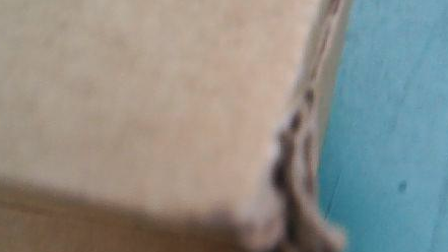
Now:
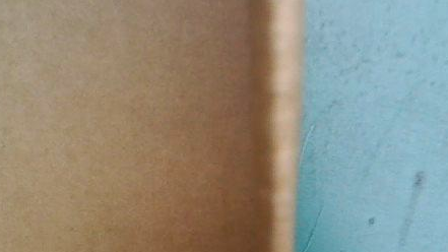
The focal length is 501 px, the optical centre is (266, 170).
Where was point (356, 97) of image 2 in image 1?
[373, 26]
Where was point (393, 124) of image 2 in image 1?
[424, 58]
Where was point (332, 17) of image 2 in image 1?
out of view
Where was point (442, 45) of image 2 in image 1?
out of view
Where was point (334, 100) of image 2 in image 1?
[345, 32]
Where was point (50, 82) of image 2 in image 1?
out of view
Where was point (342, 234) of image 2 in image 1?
[367, 204]
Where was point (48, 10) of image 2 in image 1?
out of view
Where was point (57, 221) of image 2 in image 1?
out of view
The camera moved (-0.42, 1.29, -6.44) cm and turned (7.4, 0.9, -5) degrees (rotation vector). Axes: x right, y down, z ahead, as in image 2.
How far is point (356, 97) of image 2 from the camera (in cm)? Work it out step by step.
In image 1: (373, 26)
Lens distortion: small
Without the rotation = (373, 26) rotated by (-7.4, -0.9, 5) degrees = (371, 103)
Disparity in x = 371 − 356 = 15 px
Pixels from centre = 371 − 266 = 105 px
Depth = (focal length × move right − pixels from centre × move ahead) ÷ disparity = (501 × (-0.42) − 105 × (-6.44)) ÷ 15 = (-210.42 − (-676.2)) ÷ 15 = 465.78 ÷ 15 = 31.1 cm
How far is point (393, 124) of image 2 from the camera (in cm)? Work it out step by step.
In image 1: (424, 58)
Lens distortion: small
Without the rotation = (424, 58) rotated by (-7.4, -0.9, 5) degrees = (419, 138)
Disparity in x = 419 − 393 = 26 px
Pixels from centre = 419 − 266 = 153 px
Depth = (focal length × move right − pixels from centre × move ahead) ÷ disparity = (501 × (-0.42) − 153 × (-6.44)) ÷ 26 = (-210.42 − (-985.32)) ÷ 26 = 774.9 ÷ 26 = 29.8 cm
